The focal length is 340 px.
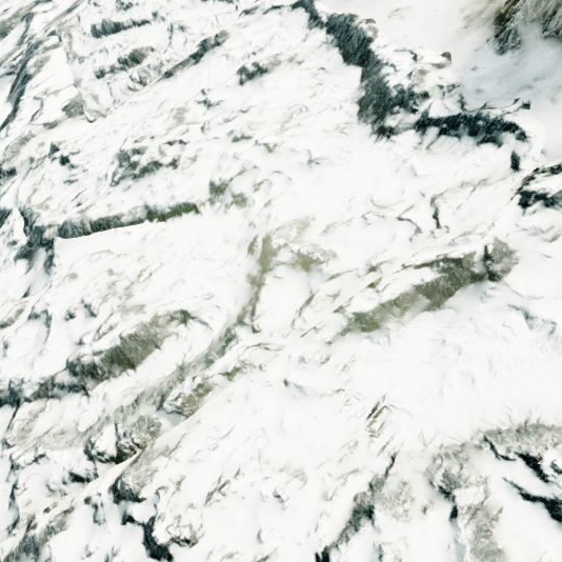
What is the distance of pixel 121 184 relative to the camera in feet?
17.8

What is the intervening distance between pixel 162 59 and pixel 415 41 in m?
5.06

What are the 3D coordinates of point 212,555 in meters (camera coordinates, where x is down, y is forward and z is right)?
(2.16, 2.61, -0.54)

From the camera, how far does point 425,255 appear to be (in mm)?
3267

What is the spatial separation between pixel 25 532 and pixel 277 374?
3.06m

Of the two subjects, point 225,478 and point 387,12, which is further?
point 387,12

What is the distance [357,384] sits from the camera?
2974 mm

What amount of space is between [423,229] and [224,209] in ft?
8.30

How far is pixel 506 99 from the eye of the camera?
12.1 ft

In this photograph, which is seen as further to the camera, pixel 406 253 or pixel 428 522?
pixel 406 253

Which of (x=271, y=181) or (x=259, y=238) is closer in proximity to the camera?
(x=259, y=238)

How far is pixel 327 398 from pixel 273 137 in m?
3.46

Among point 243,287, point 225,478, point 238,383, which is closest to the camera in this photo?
point 225,478

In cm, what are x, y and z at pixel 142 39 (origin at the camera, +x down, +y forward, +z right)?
(-565, 803, -324)

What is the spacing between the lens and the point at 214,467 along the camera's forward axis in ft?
9.66

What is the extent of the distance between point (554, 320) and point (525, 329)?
0.69 feet

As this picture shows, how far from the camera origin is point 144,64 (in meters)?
7.45

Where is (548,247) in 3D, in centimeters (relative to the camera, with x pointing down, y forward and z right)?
(-28, 289, 230)

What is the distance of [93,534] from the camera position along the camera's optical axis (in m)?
3.07

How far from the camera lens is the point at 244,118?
5.16 meters

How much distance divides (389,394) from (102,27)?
1128cm

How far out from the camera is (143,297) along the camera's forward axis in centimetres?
424

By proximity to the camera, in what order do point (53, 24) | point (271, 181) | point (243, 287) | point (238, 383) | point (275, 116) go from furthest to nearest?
point (53, 24)
point (275, 116)
point (271, 181)
point (243, 287)
point (238, 383)
